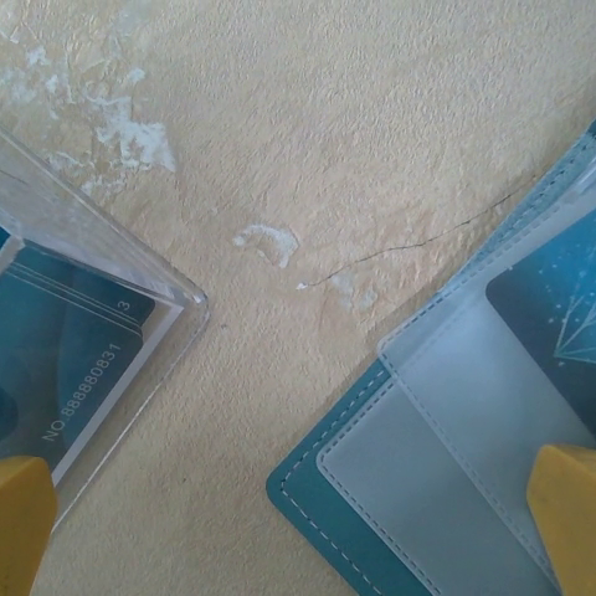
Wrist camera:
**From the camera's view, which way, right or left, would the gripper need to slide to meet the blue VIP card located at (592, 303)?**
right

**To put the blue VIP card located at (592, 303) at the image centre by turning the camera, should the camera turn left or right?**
right

